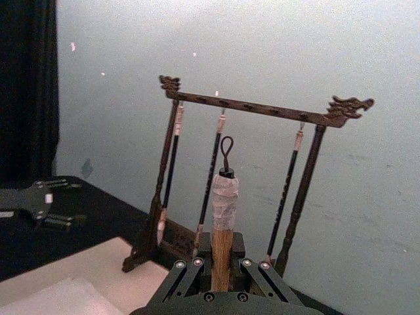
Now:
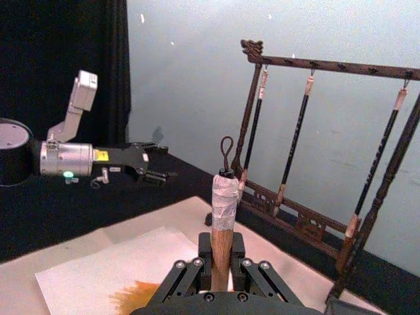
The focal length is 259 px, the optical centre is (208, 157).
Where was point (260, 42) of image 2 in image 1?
[177, 79]
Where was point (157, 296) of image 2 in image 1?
on the gripper
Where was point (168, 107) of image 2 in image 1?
[98, 139]
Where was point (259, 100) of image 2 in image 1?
[176, 137]
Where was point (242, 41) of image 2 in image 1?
[160, 77]
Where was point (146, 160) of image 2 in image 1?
[49, 201]
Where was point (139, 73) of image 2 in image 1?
[68, 103]
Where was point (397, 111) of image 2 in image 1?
[297, 151]
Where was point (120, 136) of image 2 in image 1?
[46, 169]
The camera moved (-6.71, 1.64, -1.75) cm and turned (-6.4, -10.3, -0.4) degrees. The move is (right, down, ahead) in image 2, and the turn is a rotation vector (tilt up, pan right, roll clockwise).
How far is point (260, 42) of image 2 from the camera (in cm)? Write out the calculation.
In image 1: (177, 79)
Lens distortion: small
Without the rotation = (177, 79) rotated by (6.4, 10.3, 0.4) degrees = (224, 47)
Shift in x = 224 - 260 = -36 px
Pixels from centre = 224 - 208 = 16 px
Depth = (focal length * move right - pixels from centre * move ahead) / shift = (259 * (-6.71) - 16 * (-1.75)) / (-36) = (-1737.89 - (-28)) / (-36) = -1709.89 / (-36) = 47.5 cm
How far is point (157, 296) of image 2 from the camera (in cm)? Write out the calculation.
In image 1: it moves with the camera, so can't triangulate
Depth ≈ 11.0 cm
